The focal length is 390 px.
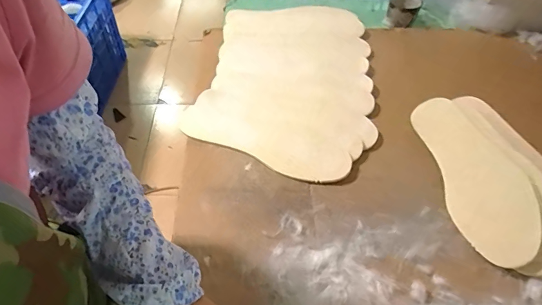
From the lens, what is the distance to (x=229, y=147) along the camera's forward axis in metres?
0.60

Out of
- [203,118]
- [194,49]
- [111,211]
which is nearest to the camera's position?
[111,211]

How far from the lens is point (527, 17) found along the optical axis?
2.798ft

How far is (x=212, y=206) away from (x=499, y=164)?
0.39m

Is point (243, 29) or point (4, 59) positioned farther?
point (243, 29)

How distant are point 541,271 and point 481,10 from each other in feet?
1.83

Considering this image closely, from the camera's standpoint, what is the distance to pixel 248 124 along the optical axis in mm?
620

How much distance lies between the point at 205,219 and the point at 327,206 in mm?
168

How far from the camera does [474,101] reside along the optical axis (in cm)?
62.9

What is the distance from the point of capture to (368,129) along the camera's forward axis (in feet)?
2.05

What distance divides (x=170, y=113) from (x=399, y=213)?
1.38 meters

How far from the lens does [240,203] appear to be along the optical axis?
0.54 meters

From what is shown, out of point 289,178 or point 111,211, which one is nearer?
point 111,211

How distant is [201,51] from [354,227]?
169.2cm

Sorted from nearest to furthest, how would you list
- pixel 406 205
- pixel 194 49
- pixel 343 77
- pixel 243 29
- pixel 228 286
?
pixel 228 286 → pixel 406 205 → pixel 343 77 → pixel 243 29 → pixel 194 49

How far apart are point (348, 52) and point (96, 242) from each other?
583 mm

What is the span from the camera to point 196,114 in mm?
636

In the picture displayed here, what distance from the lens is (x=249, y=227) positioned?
0.51m

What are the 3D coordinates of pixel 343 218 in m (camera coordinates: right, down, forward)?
(0.096, 0.089, 0.529)

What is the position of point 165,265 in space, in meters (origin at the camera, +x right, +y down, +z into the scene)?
(-0.090, 0.097, 0.327)

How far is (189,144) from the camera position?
0.61 metres

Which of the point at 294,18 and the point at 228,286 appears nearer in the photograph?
the point at 228,286

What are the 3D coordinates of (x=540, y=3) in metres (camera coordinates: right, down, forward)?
(0.527, -0.291, 0.818)
